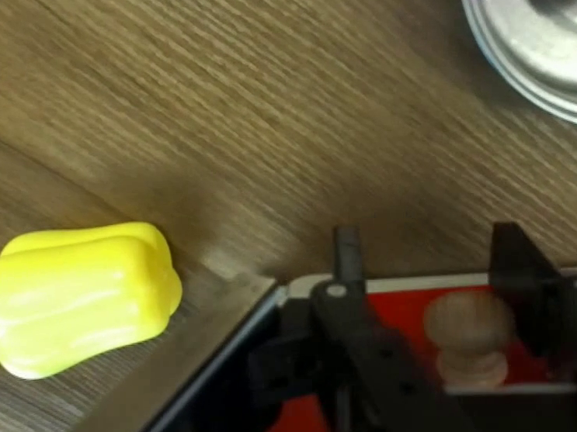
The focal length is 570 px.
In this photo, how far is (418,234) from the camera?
0.206 m

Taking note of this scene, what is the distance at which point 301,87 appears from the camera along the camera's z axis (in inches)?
7.59

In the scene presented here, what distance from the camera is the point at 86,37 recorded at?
0.655 feet

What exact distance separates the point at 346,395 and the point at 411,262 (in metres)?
0.115

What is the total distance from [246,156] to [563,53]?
0.111m

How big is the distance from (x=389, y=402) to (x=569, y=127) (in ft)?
0.451

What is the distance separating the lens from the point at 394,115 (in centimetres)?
19.1

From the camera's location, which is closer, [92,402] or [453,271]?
[453,271]

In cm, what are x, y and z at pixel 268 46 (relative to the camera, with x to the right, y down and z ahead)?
(-0.7, -5.7, 19.0)

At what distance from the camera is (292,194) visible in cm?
20.8

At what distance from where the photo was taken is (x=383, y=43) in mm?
183

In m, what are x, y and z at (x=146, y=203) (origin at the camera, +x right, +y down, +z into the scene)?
(-0.053, -0.005, 0.220)

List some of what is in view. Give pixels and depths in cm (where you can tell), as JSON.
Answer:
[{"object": "round wooden knob", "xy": [469, 324]}, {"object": "yellow pepper", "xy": [77, 300], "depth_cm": 19.1}]

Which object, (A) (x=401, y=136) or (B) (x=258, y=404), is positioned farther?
(A) (x=401, y=136)

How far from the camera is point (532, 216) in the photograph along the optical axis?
0.195 m

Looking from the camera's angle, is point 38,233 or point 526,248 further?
point 38,233

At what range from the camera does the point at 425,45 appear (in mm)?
181

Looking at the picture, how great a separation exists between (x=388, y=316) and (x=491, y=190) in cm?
5.8
